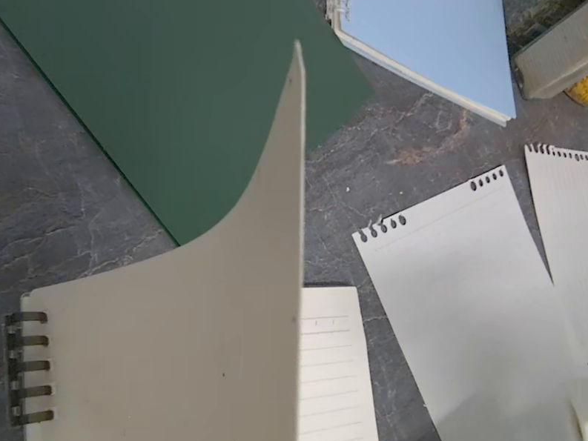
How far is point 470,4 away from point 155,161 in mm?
330

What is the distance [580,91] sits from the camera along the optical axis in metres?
0.50

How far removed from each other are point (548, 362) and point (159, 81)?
13.25 inches

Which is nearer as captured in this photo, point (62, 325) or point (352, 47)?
point (62, 325)

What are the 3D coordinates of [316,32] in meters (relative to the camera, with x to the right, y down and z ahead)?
(0.015, -0.117, 0.358)

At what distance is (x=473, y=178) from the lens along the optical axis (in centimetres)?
40.0

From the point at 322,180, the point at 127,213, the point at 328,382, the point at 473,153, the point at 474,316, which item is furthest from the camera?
the point at 473,153

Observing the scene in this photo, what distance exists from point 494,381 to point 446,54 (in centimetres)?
24.2

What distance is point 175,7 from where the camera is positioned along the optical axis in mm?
304

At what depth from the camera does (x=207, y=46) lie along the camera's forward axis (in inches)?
12.09

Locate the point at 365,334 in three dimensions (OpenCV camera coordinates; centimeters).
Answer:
(4.3, 6.7, 30.1)

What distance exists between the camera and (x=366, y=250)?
0.32m

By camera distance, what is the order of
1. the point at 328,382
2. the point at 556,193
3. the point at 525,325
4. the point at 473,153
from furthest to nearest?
the point at 556,193, the point at 473,153, the point at 525,325, the point at 328,382

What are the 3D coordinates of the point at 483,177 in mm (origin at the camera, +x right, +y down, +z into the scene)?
(151, -30, 408)

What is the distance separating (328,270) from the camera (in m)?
0.30

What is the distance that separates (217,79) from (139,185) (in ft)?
0.28

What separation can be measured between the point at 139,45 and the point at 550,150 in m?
0.37

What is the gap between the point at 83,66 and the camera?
0.26 metres

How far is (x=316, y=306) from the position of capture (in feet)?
0.94

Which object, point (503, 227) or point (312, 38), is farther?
point (503, 227)

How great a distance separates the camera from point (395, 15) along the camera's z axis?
0.40 metres

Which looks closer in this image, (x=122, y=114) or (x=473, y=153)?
(x=122, y=114)

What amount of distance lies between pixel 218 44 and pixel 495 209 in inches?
9.54
